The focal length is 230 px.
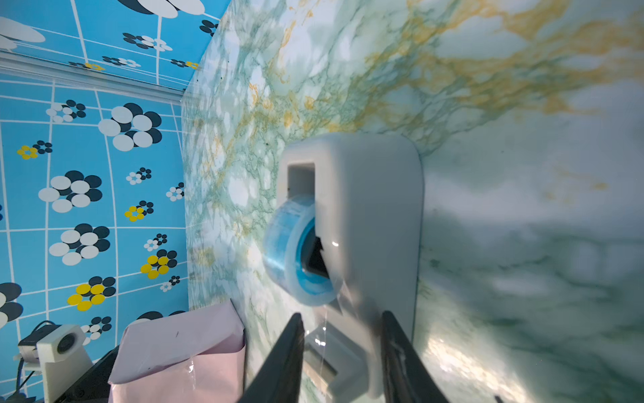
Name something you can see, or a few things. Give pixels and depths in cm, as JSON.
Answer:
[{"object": "white tape dispenser", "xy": [376, 209], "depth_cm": 8.8}]

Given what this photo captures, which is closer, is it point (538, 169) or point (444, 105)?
point (538, 169)

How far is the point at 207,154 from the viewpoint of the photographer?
449 mm

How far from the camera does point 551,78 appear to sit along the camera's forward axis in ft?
0.23

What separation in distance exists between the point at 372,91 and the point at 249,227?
22.6 cm

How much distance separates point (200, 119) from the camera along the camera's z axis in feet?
1.58

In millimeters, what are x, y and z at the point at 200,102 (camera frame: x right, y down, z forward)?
(-299, -187, 476)

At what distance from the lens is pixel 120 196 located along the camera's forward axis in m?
0.69

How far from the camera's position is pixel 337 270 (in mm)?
85

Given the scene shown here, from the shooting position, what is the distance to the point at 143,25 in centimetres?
43.6

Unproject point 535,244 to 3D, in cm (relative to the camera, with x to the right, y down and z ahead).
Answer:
(6.6, 1.5, 7.6)

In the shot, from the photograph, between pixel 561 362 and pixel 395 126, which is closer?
pixel 561 362

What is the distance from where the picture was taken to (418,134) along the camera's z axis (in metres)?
0.11

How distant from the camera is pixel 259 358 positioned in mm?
279

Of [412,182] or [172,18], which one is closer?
[412,182]

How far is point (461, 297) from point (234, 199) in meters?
0.31

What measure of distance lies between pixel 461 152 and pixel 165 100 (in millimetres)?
947
